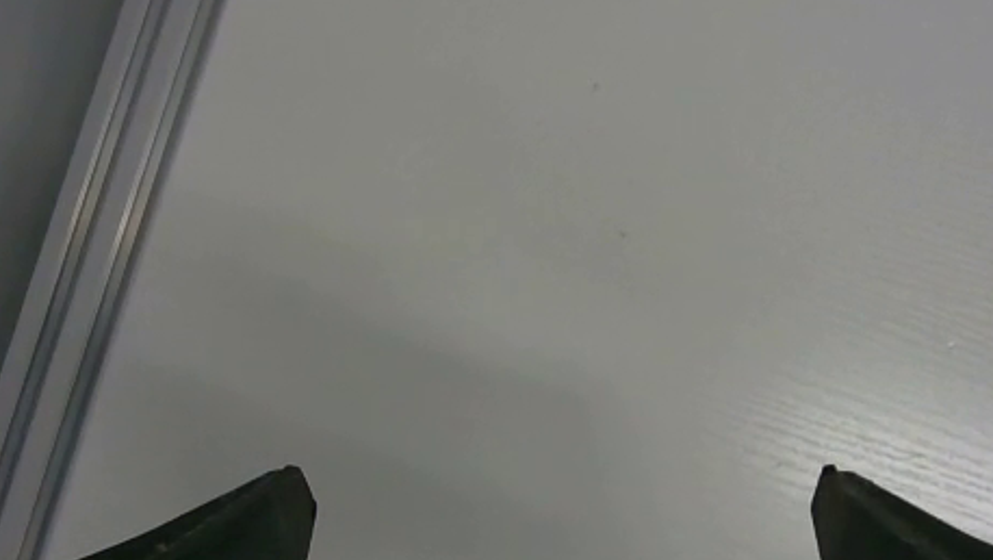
Prompt: Where in the image can you see the metal rail?
Response: <100, 231>

